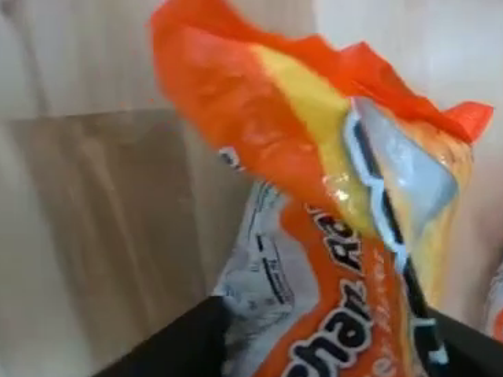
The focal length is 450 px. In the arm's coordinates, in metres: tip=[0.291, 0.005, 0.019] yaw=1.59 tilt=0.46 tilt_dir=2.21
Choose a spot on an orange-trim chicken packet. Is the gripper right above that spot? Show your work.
Orange-trim chicken packet: at (339, 332)
Where the gripper would land: (308, 317)
Gap right in the picture: about -0.008 m (measured in the arm's xy plane; from this camera angle, the point appears right of the landing spot)
Gap up in the picture: about 0.005 m (measured in the arm's xy plane; from this camera angle, the point appears below the landing spot)
Picture right, in the arm's axes = (cos(yaw), sin(yaw)) = (cos(1.59), sin(1.59)) = (-0.019, 1.000)
Picture up, in the arm's axes = (-sin(yaw), cos(yaw)) = (-1.000, -0.019)
Move = gap right * picture right + gap up * picture up = -0.008 * (-0.019, 1.000) + 0.005 * (-1.000, -0.019) = (-0.005, -0.008) m
Target = tip + move = (0.291, 0.005) + (-0.005, -0.008) = (0.286, -0.003) m
Length of the move = sqrt((-0.005)^2 + (-0.008)^2) = 0.009 m
Lined up (within 0.02 m)? 0.009 < 0.02, so yes
